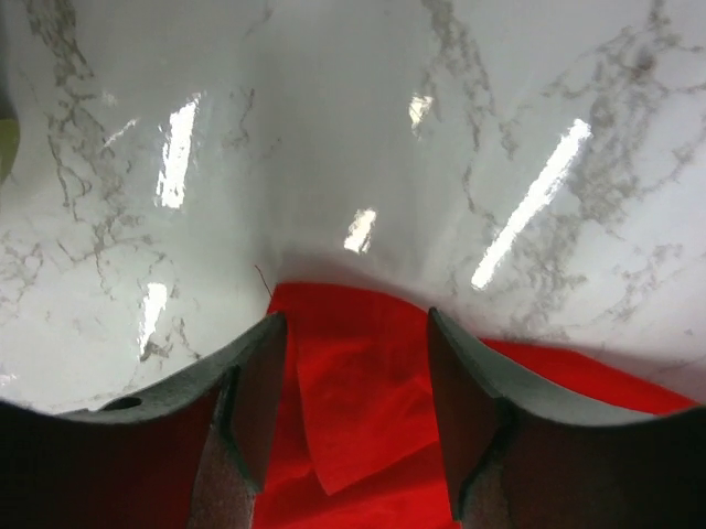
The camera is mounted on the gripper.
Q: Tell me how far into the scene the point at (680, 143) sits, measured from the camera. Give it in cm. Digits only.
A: 13.9
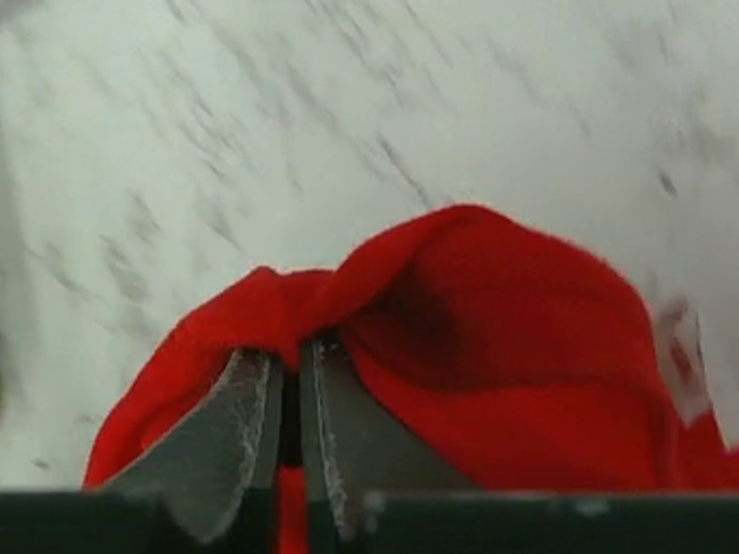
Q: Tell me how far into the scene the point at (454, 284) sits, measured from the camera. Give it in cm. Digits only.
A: 17.0
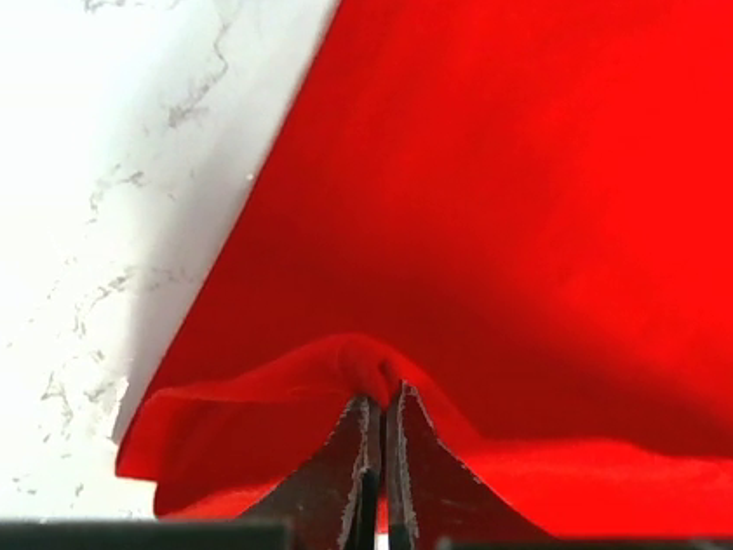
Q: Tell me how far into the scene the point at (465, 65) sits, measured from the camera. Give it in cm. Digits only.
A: 20.1
